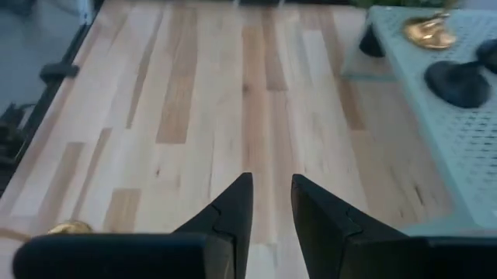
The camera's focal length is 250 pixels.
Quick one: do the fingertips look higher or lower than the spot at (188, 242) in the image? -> higher
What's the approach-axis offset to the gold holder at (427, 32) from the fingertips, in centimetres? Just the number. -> 25.7
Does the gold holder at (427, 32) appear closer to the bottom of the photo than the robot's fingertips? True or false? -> false
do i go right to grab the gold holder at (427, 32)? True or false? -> true
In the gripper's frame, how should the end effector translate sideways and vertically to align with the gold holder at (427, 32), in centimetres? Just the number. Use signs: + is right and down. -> 22.0, -7.3
